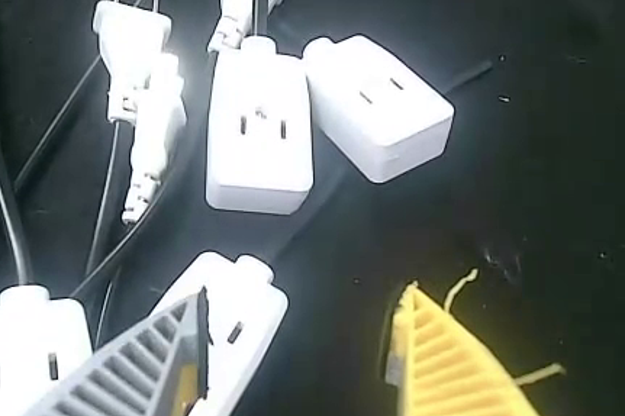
how wide would u say the plug at pixel (387, 121) is
I need it in cm.
~3.5 centimeters
If you measured the plug at pixel (387, 121) with a tape, what would you get along its longest side (cm)?
~5.8 centimeters
